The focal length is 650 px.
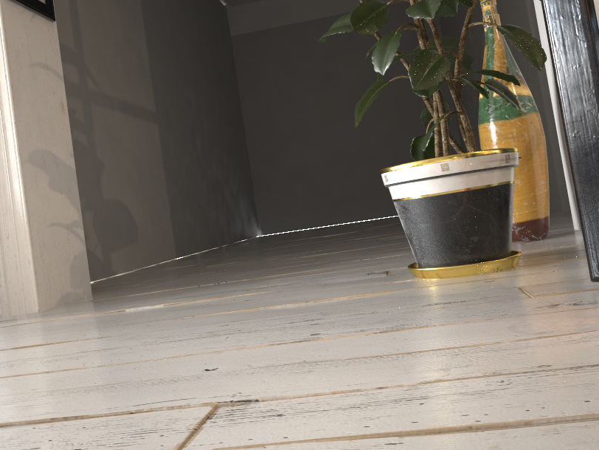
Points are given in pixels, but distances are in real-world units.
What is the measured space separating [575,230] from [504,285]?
1.19m

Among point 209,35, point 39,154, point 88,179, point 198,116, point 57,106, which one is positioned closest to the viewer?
point 39,154

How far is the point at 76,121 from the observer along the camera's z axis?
3759mm

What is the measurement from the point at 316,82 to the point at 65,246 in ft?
19.8

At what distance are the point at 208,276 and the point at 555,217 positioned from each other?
1.74m

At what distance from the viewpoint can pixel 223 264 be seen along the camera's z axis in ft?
11.5

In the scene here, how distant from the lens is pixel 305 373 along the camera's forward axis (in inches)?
34.8

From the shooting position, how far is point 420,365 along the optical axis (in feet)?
2.77

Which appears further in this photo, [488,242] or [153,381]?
[488,242]

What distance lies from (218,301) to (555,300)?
98 centimetres

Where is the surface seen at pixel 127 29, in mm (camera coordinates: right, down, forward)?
(-1286, -1458, 4763)

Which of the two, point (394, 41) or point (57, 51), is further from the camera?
point (57, 51)

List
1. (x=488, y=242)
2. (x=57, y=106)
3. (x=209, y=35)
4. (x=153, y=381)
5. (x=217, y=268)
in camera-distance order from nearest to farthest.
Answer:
(x=153, y=381) < (x=488, y=242) < (x=57, y=106) < (x=217, y=268) < (x=209, y=35)

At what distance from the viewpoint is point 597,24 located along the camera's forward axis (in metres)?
1.13

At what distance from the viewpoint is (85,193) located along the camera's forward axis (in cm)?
376

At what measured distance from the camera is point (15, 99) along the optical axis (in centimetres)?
236

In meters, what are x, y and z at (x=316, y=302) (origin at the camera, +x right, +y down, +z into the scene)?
(0.04, 0.18, 1.57)

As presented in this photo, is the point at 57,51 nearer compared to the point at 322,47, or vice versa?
the point at 57,51

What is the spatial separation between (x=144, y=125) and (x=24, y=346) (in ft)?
11.5

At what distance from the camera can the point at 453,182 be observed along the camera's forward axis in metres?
1.59

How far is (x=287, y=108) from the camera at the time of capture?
27.1 ft

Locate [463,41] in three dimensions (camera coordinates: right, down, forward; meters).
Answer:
(0.42, -0.47, 1.67)

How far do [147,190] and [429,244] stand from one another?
3403mm
